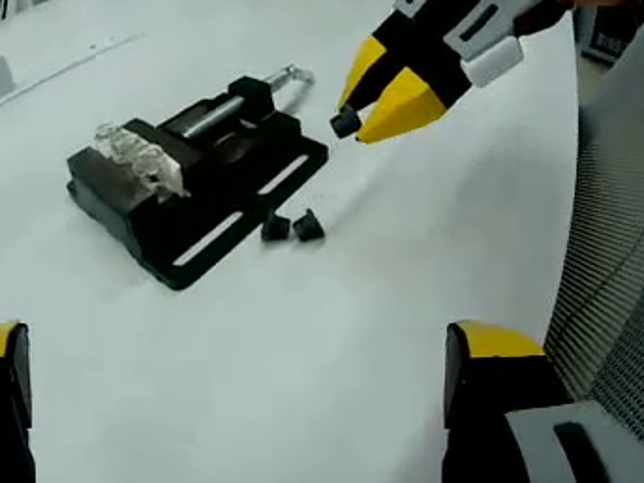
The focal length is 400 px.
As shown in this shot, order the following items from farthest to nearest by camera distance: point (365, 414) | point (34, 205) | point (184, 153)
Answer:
1. point (34, 205)
2. point (184, 153)
3. point (365, 414)

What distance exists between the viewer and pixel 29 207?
23.9 cm

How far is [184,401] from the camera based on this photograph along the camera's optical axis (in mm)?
167

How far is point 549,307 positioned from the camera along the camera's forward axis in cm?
20.5

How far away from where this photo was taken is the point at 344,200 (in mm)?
258

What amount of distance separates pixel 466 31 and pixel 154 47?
0.42 m

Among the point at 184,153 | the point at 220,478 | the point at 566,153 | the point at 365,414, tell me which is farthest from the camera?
the point at 566,153

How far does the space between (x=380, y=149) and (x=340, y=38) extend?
23.5 cm

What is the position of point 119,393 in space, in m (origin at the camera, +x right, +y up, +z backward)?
(-0.091, -0.078, -0.164)

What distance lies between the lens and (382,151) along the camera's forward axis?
29.3cm

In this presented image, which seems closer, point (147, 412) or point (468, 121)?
point (147, 412)

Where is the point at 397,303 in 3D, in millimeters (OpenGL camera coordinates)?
(41, -33, -208)

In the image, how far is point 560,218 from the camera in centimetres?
25.0

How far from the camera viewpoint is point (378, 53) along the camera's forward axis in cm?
19.9

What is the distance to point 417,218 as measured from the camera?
0.818ft

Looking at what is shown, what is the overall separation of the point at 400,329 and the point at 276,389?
6.7 centimetres

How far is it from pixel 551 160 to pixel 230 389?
11.51 inches

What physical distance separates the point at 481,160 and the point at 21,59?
0.65m

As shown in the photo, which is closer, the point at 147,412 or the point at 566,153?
the point at 147,412

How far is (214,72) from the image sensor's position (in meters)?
0.38

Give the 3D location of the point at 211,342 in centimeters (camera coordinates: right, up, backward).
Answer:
(-5.2, -5.2, -18.9)

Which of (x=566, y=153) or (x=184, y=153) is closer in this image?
(x=184, y=153)

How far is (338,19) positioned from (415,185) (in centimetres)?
35.4
